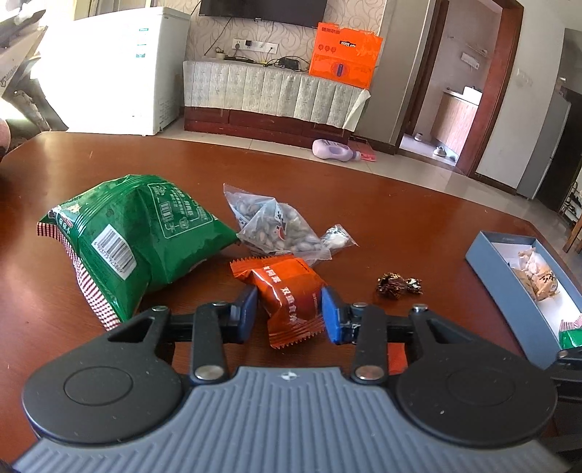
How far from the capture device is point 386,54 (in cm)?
175.6

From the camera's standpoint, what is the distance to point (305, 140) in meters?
1.847

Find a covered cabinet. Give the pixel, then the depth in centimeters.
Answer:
[273, 95], 163.3 centimeters

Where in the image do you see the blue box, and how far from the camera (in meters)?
(502, 287), 0.225 meters

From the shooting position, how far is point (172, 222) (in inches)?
6.90

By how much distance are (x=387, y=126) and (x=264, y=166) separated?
2.114m

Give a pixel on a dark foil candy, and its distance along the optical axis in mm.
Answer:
(398, 286), 216 mm

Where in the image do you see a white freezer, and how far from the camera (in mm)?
(109, 73), 1233 mm

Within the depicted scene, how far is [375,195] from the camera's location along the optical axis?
379 mm

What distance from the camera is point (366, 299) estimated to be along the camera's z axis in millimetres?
217

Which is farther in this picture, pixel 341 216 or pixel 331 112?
pixel 331 112

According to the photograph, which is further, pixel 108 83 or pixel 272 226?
pixel 108 83

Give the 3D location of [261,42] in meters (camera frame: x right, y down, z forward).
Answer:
(-0.232, -1.440, 1.753)

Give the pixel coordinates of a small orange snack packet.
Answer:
[287,291]

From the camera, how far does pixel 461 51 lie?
2619 mm

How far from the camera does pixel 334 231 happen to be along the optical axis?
0.271 m

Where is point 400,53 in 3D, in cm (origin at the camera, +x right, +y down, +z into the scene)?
(88.7, -141.2, 173.8)

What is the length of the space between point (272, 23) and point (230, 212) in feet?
6.834

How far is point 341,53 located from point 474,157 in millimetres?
1872

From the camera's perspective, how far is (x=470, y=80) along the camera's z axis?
2.867 meters

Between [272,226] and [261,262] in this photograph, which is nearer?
[261,262]

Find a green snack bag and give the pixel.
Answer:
(138,240)

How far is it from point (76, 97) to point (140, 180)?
78.79 inches
